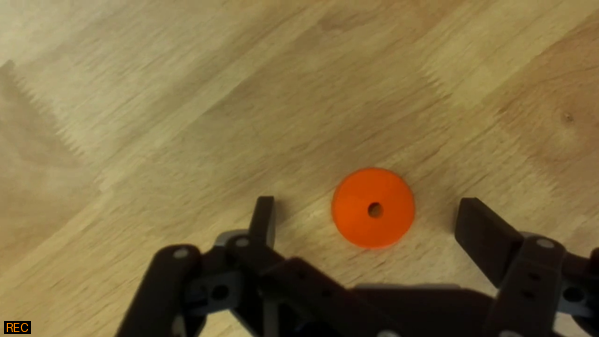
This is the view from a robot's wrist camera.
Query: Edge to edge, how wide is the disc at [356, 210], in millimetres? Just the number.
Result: 37
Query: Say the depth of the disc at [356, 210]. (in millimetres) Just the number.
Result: 154
